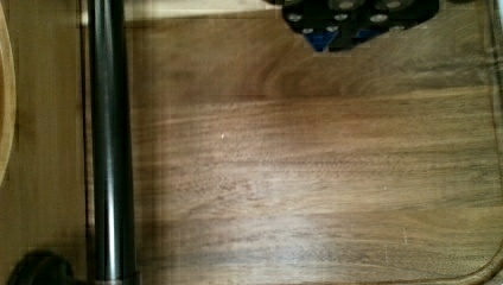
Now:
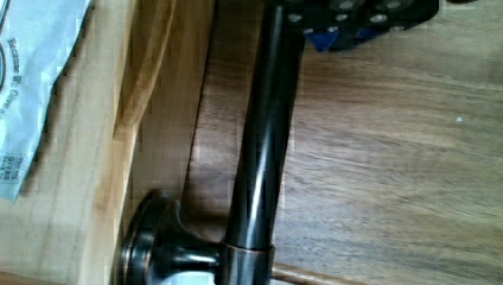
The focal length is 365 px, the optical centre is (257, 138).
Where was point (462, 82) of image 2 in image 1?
[217, 106]
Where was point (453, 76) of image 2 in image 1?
[210, 103]
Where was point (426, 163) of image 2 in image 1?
[204, 177]
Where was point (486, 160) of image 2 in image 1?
[250, 163]
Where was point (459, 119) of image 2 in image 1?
[222, 135]
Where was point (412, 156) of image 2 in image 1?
[192, 174]
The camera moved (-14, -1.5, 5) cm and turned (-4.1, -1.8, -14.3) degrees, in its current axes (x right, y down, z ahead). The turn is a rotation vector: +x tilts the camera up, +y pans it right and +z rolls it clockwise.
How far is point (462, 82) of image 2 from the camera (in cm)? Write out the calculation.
Match in image 1: (217, 106)
Lens distortion: small
Corrected for the turn = (217, 106) rotated by (4.1, 1.8, 14.3) degrees = (241, 72)
Disparity in x = 241 - 462 = -221 px
Pixels from centre = 241 - 257 = -16 px
Depth = (focal length · move right - pixels from centre · move ahead) / disparity = (365 · (-14) - (-16) · 5) / (-221) = (-5110 - (-80)) / (-221) = -5030 / (-221) = 22.8 cm
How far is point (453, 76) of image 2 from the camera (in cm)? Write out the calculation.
Match in image 1: (210, 103)
Lens distortion: small
Corrected for the turn = (210, 103) rotated by (4.1, 1.8, 14.3) degrees = (234, 68)
Disparity in x = 234 - 453 = -219 px
Pixels from centre = 234 - 257 = -23 px
Depth = (focal length · move right - pixels from centre · move ahead) / disparity = (365 · (-14) - (-23) · 5) / (-219) = (-5110 - (-115)) / (-219) = -4995 / (-219) = 22.8 cm
